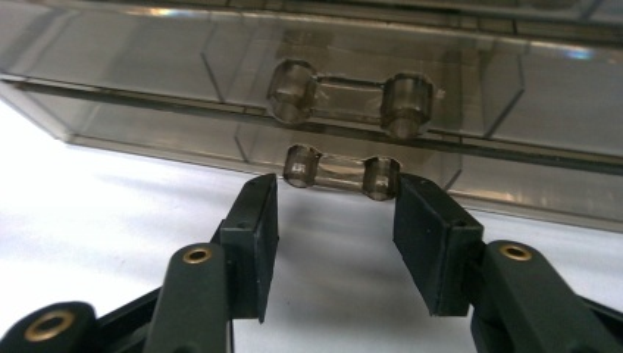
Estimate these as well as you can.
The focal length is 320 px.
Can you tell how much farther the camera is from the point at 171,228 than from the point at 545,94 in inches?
2.3 inches
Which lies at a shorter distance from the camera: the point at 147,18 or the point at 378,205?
the point at 147,18
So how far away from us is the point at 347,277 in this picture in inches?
4.1 inches
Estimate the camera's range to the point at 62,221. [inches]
4.6 inches
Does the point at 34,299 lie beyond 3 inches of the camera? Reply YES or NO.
YES
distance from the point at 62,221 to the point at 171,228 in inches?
1.7 inches
